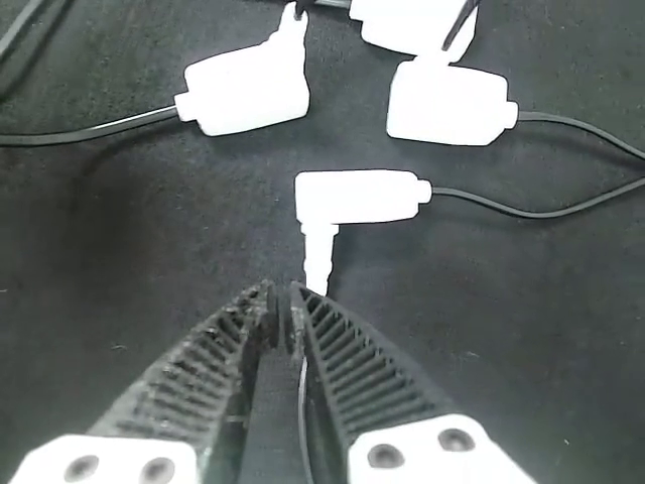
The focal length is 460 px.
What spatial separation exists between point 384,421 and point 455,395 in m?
0.131

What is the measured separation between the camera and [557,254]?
210 mm

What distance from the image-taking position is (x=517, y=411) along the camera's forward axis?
0.200 meters

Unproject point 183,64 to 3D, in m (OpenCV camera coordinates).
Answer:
(-0.061, -0.079, 0.213)

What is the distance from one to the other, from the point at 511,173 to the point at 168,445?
0.190 metres

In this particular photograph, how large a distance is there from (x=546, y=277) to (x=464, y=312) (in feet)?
0.136

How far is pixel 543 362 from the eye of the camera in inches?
8.01

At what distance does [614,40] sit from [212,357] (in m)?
0.244

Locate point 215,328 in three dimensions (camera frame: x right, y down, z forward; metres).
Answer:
(-0.024, 0.022, 0.109)

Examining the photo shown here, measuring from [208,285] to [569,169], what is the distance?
0.175 meters

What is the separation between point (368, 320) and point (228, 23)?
5.98 inches

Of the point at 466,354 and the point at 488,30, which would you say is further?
the point at 488,30

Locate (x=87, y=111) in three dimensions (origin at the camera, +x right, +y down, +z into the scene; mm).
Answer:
(-103, -56, 207)

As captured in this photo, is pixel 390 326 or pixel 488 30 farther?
pixel 488 30

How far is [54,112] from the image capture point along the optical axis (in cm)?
20.6

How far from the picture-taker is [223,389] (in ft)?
0.296

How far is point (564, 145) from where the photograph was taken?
217 mm

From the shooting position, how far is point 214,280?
0.201m

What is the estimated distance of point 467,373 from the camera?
0.660 feet

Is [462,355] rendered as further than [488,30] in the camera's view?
No

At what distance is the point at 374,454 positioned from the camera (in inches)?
3.01
